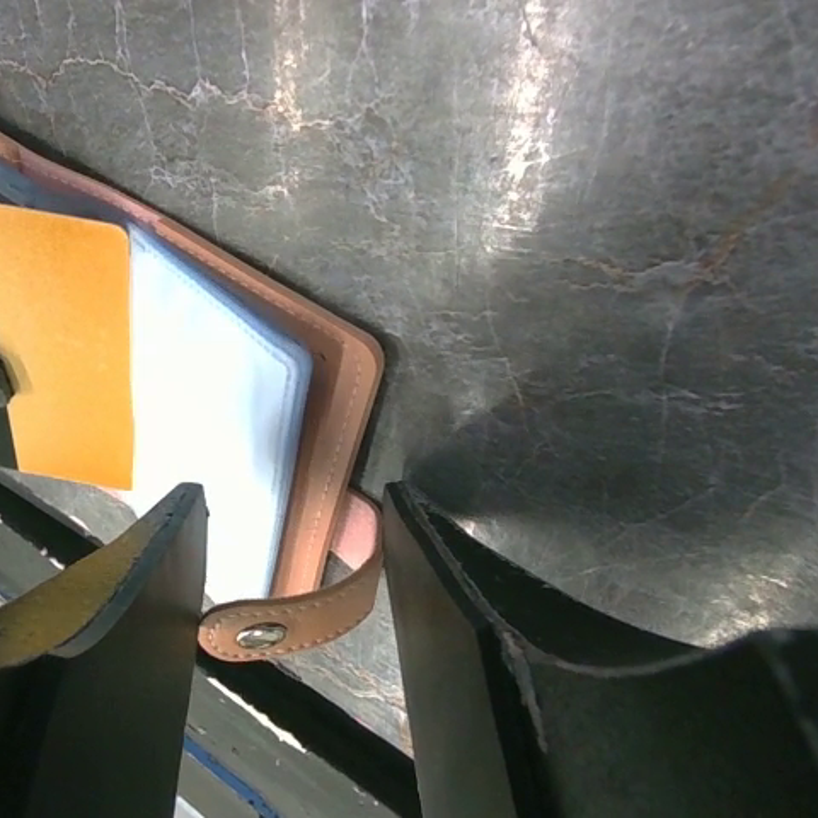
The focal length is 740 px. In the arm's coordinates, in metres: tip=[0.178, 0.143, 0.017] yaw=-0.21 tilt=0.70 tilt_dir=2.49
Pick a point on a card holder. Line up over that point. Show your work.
Card holder: pixel (254, 629)
Going straight down, the gripper lands at: (322, 474)
Offset right in the picture ≈ 0.008 m (as if seen from straight overhead; perspective puts the point's pixel left of the landing spot)
Offset up in the picture ≈ -0.013 m
Picture right, in the arm's axes = (cos(yaw), sin(yaw)) = (cos(-0.21), sin(-0.21)) = (0.978, -0.208)
Picture up, in the arm's axes = (-sin(yaw), cos(yaw)) = (0.208, 0.978)
Move = offset right · picture right + offset up · picture up = 0.008 · (0.978, -0.208) + (-0.013) · (0.208, 0.978) = (0.005, -0.014) m
New position = tip + move = (0.178, 0.143) + (0.005, -0.014) = (0.183, 0.129) m
Distance to move = √(0.005² + (-0.014)²) = 0.015 m
Lined up already (within 0.02 m)? 0.015 < 0.02, so yes
